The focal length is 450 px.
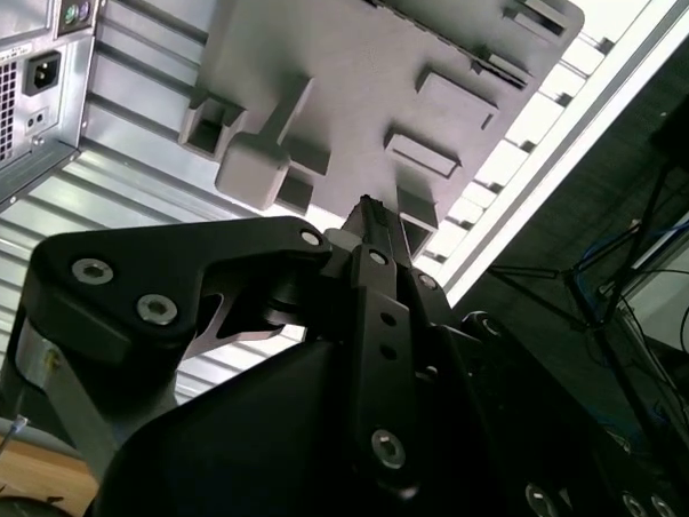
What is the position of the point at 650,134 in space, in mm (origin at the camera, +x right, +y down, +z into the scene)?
(783, -317, 1149)

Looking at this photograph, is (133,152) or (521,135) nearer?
(521,135)

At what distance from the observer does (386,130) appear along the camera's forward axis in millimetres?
334

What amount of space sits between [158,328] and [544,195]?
13.91 inches

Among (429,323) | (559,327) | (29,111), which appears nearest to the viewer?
(429,323)

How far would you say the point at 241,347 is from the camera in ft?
1.607

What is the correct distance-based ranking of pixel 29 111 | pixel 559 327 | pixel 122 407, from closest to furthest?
pixel 122 407
pixel 29 111
pixel 559 327

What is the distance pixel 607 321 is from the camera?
107.2cm

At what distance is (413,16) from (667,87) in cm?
110.8

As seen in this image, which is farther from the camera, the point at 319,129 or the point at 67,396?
the point at 319,129

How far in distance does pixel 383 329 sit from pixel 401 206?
256 mm

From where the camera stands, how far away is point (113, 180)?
1.249 ft

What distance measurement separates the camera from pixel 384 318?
9.7 centimetres

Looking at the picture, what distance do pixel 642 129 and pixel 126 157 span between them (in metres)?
1.241

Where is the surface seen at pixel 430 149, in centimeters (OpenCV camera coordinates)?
(6.3, -8.0, 33.2)

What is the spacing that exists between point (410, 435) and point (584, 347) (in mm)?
1746

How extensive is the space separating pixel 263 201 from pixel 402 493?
17.5 centimetres

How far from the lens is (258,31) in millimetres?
301

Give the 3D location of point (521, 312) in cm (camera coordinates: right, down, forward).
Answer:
(58.9, 18.0, 150.4)

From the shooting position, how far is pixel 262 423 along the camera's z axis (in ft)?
0.219

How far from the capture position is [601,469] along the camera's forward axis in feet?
0.267

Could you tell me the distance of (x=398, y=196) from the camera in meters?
0.352

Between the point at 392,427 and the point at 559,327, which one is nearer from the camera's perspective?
the point at 392,427
